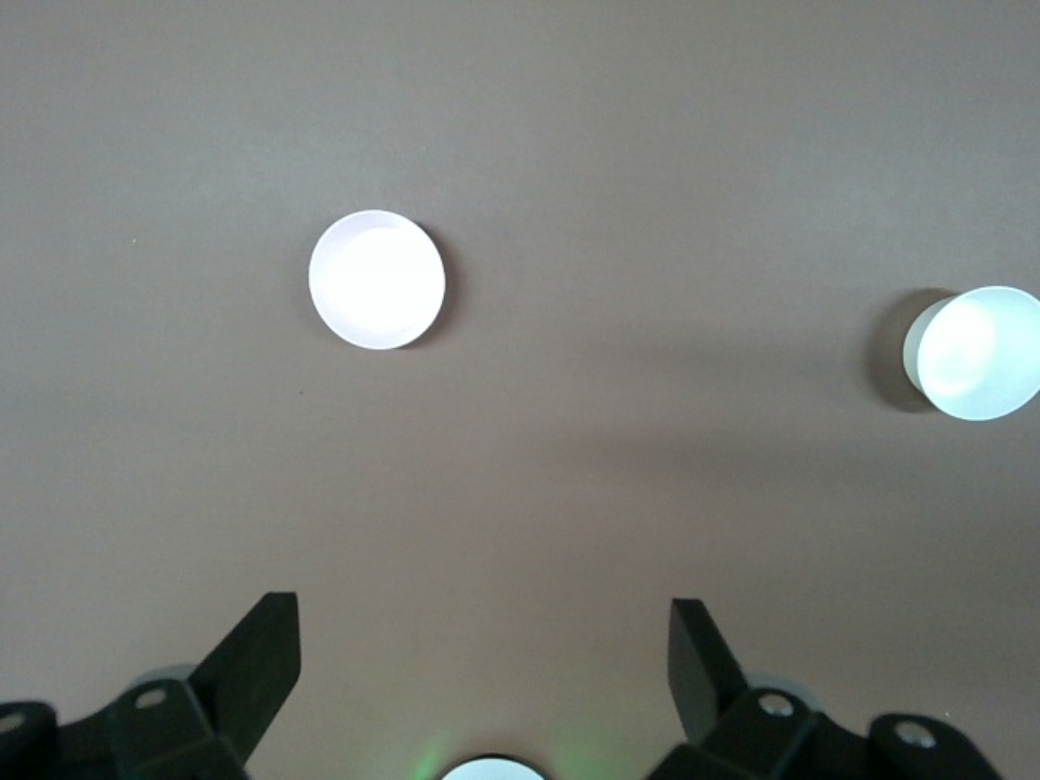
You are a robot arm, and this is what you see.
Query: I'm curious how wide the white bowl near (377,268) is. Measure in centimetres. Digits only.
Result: 12.1
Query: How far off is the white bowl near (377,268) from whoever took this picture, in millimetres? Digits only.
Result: 590
